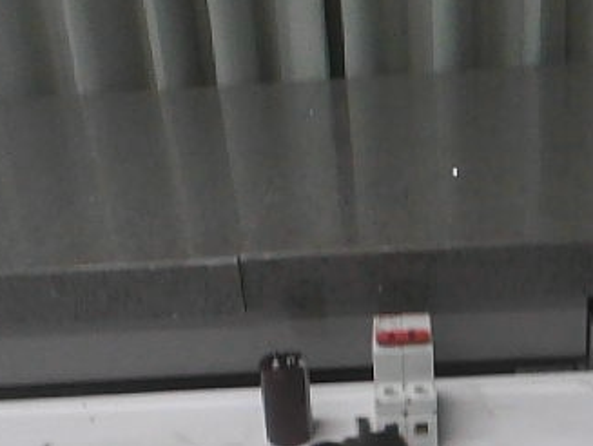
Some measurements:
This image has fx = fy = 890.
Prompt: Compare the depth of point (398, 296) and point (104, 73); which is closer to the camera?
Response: point (398, 296)

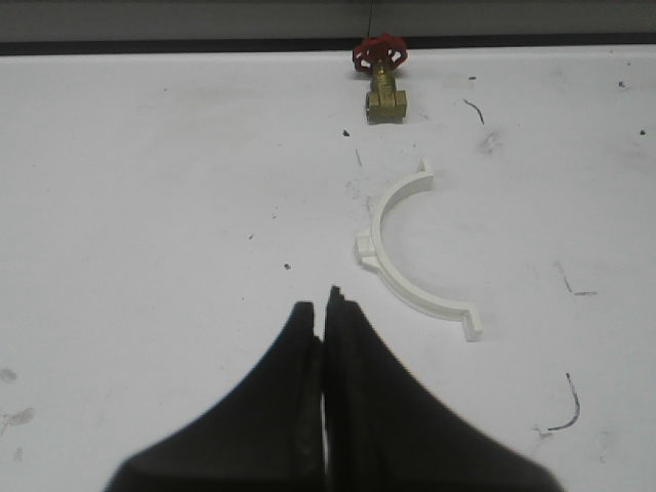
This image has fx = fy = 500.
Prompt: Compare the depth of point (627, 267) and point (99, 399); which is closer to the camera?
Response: point (99, 399)

